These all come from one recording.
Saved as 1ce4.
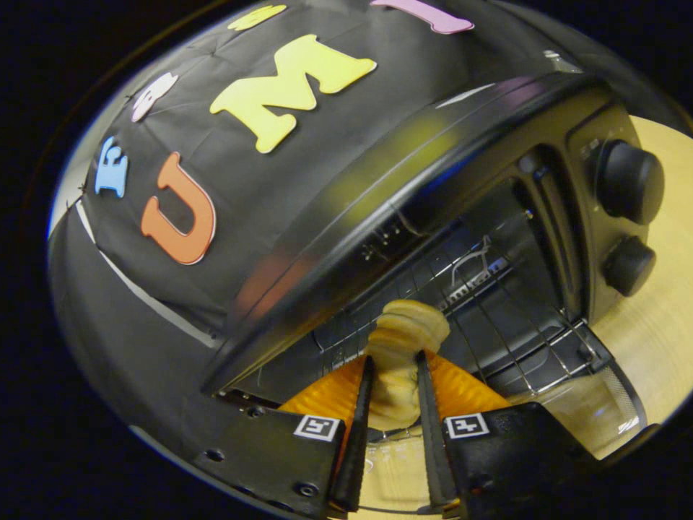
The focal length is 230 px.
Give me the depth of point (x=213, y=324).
682mm
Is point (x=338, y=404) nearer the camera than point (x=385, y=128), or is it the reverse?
point (x=338, y=404)
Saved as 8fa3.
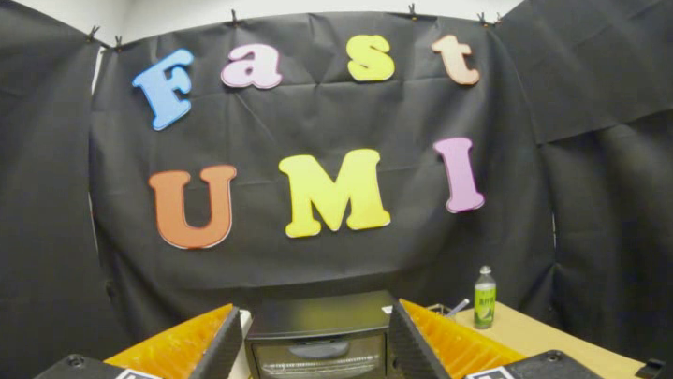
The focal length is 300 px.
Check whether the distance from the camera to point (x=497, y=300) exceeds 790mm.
yes
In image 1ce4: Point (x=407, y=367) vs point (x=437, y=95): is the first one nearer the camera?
yes
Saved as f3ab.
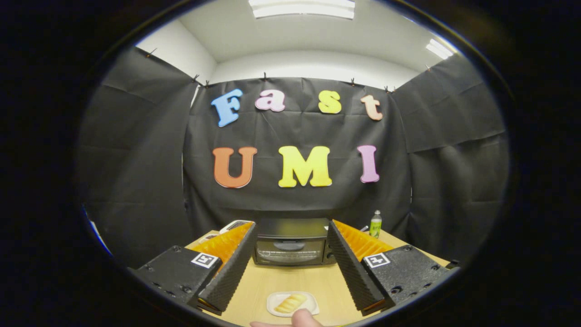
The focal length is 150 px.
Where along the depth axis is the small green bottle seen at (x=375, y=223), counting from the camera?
612mm
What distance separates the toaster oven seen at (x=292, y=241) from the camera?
438mm
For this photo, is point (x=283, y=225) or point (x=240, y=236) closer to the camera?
point (x=240, y=236)
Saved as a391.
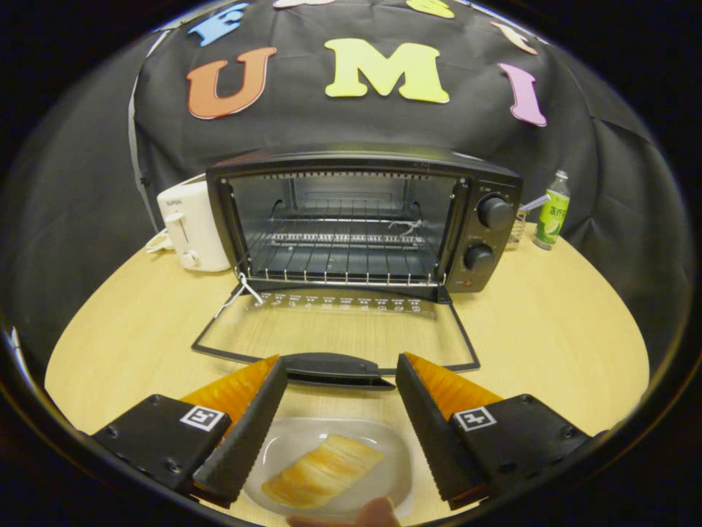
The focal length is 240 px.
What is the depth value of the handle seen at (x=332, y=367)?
167mm
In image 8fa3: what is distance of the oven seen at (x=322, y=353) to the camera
493mm
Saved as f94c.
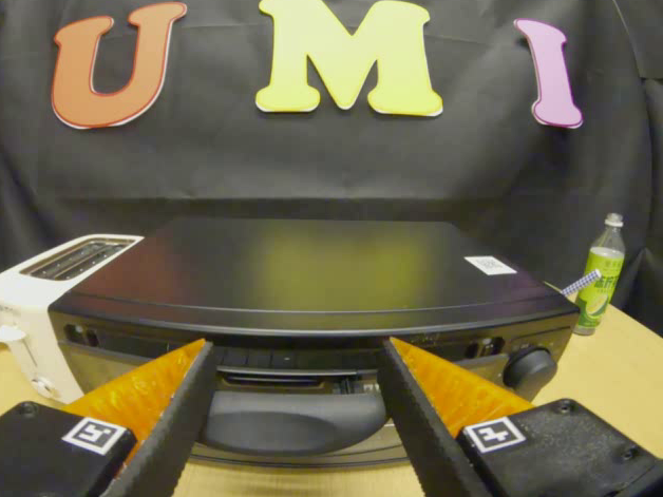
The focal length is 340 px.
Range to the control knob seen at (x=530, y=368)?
163mm
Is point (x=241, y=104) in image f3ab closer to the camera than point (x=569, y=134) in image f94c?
no
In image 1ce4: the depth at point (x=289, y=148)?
449mm
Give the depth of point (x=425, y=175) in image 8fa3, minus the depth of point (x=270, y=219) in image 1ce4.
535mm
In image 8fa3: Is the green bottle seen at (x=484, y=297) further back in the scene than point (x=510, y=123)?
no
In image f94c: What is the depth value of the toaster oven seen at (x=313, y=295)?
195mm
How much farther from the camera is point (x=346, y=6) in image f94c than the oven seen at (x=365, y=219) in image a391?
95mm
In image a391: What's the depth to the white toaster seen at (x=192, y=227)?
275mm
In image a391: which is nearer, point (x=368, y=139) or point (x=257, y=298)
point (x=257, y=298)
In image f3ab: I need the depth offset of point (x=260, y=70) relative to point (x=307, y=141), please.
317mm
